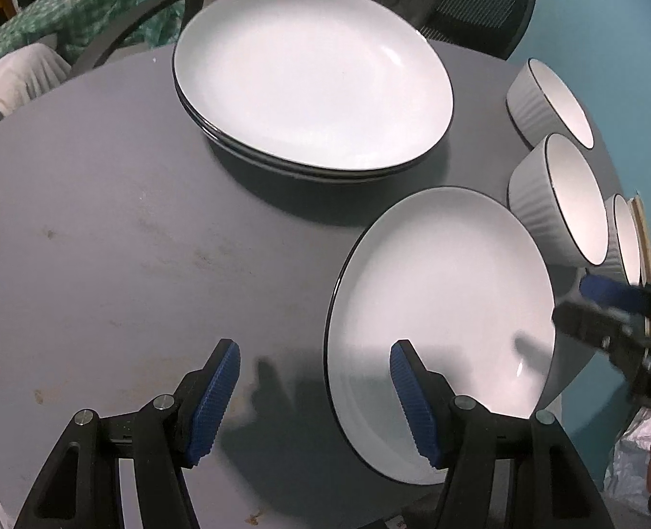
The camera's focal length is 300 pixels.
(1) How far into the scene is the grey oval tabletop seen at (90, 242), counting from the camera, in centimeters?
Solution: Roughly 12.0 centimeters from the viewpoint.
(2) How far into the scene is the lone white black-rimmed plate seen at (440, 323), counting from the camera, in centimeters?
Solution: Roughly 15.3 centimeters from the viewpoint.
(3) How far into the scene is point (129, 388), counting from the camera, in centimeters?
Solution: Roughly 11.5 centimeters from the viewpoint.
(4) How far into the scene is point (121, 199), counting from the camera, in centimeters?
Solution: Roughly 12.8 centimeters from the viewpoint.
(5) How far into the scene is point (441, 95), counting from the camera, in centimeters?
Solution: Roughly 15.1 centimeters from the viewpoint.
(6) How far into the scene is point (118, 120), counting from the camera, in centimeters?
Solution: Roughly 13.3 centimeters from the viewpoint.
